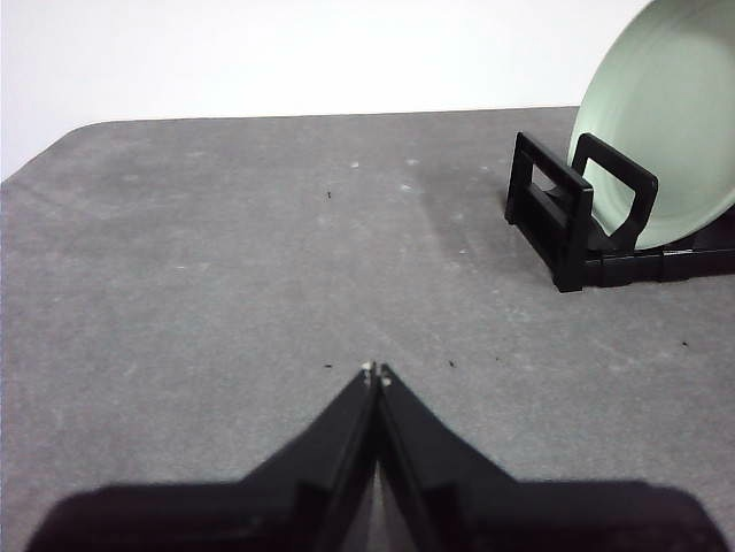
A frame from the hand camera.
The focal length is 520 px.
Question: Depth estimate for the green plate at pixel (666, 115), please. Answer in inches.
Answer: 15.7

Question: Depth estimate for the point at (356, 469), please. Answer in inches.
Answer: 3.7

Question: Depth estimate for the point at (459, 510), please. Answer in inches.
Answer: 2.1

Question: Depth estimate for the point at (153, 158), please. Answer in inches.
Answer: 24.0

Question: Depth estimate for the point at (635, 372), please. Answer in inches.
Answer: 11.8

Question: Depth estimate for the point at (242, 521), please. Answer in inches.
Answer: 2.1

